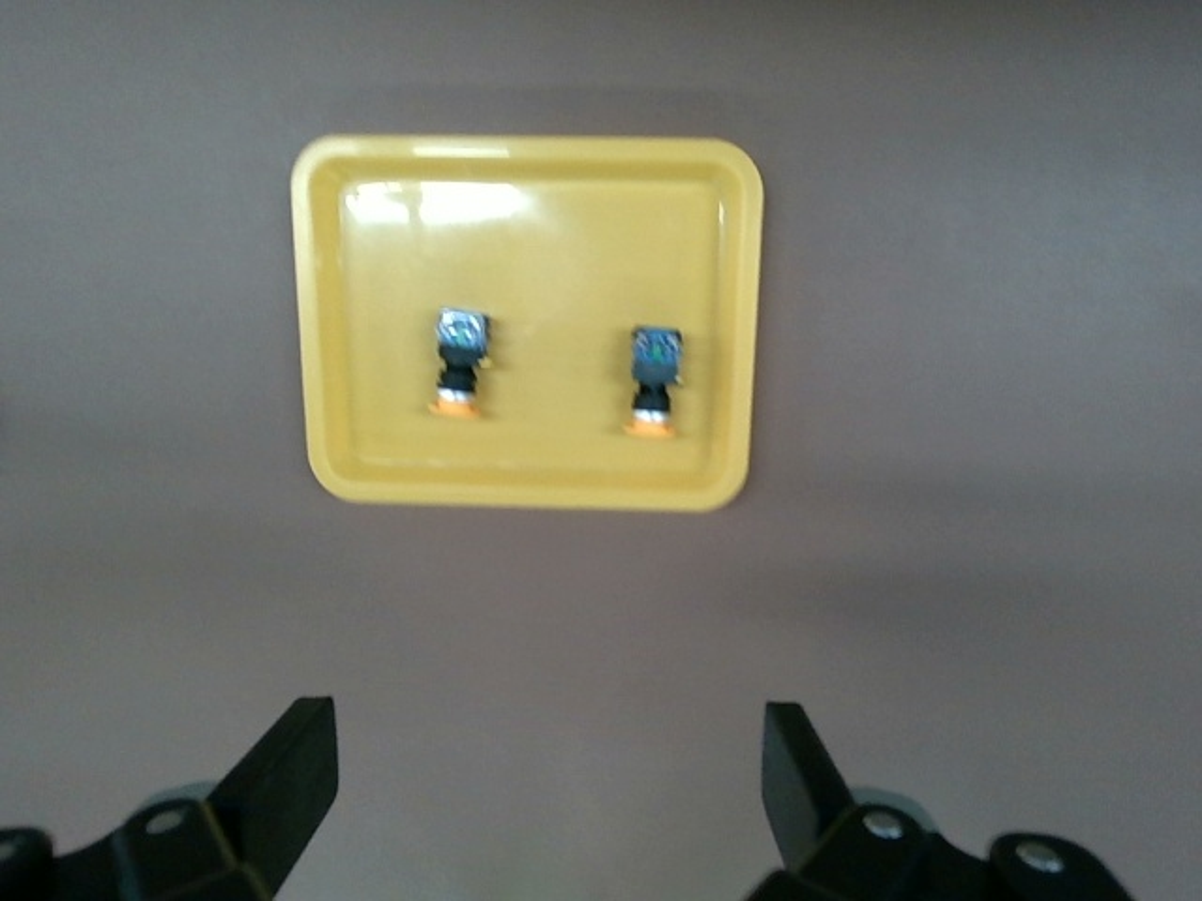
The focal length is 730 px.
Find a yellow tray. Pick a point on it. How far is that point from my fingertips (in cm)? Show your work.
Where the fingertips would meet: pixel (557, 717), depth ≈ 16.4 cm
Yellow tray: pixel (583, 239), depth ≈ 54.1 cm
Forward = object depth − fingertip depth = 54.1 − 16.4 = 37.7 cm
Right of the fingertips ≈ -0.6 cm
Down from the fingertips ≈ -21.9 cm
Straight-line distance = √(forward² + right² + down²) = √(37.7² + (-0.6)² + (-21.9)²) = 43.6 cm
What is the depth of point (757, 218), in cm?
50.9
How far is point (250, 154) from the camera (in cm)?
54.0
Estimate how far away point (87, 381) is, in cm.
57.7
